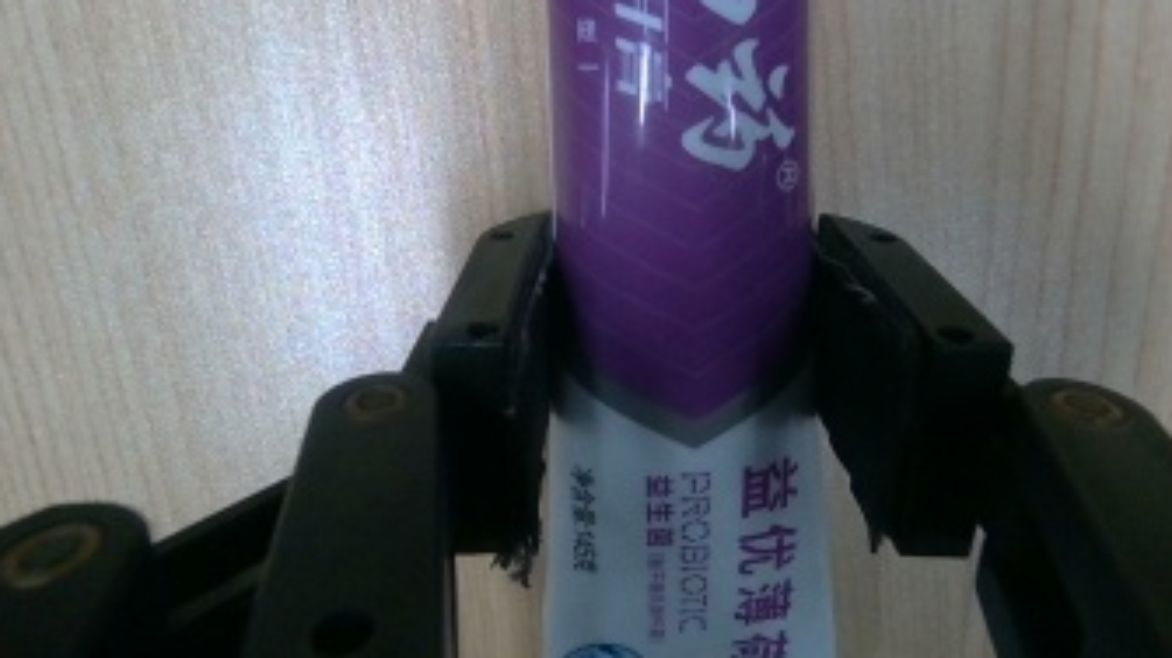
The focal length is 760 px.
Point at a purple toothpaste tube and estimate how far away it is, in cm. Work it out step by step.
Pixel: (687, 551)
Endpoints: (557, 245), (809, 243)
Apparent span = √((809 - 557)² + (245 - 243)²) = 252 px
Actual span ≈ 2.6 cm
Distance from the camera = focal length · actual span / apparent span = 760 · 2.6 / 252 = 7.8 cm
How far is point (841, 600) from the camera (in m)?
0.123
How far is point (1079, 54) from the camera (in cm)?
10.5
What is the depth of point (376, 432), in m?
0.062
